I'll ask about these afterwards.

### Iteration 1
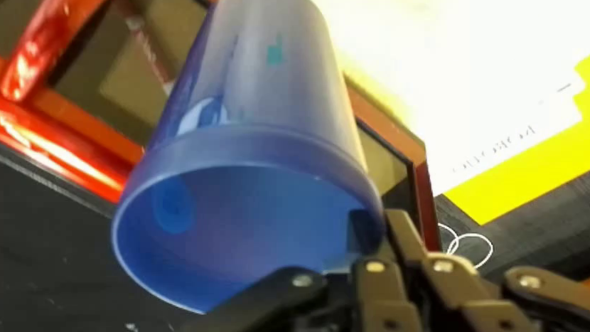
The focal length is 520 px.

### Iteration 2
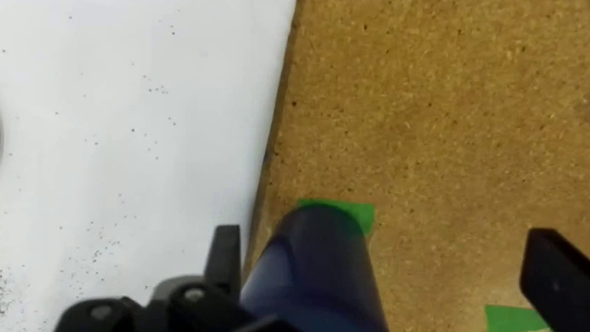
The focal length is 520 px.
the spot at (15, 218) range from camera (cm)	35
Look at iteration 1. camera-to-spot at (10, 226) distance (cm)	32
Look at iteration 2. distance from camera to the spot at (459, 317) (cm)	34
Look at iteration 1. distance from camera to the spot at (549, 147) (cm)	165
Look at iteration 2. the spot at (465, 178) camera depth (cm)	30
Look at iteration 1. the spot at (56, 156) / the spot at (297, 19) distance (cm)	15
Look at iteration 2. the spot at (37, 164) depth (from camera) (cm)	33
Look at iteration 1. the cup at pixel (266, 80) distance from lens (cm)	17
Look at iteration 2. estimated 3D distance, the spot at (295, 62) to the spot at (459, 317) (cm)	20
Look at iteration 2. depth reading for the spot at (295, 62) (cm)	29
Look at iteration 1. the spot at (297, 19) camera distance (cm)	22
